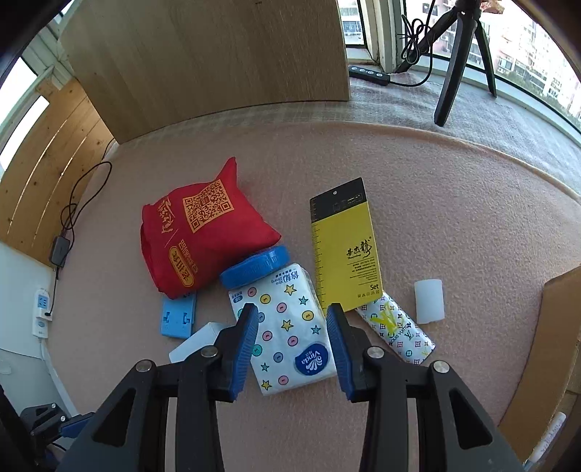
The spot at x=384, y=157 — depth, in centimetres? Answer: The depth is 18.5 centimetres.
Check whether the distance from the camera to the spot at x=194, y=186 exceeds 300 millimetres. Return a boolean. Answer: False
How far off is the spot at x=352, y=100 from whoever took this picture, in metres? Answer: That's 0.227 metres.
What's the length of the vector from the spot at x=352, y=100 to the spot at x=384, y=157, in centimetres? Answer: It's about 11.0 centimetres.
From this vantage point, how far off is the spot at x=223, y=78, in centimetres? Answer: It's 23.3 centimetres away.
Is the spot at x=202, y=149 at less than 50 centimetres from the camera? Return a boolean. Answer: True
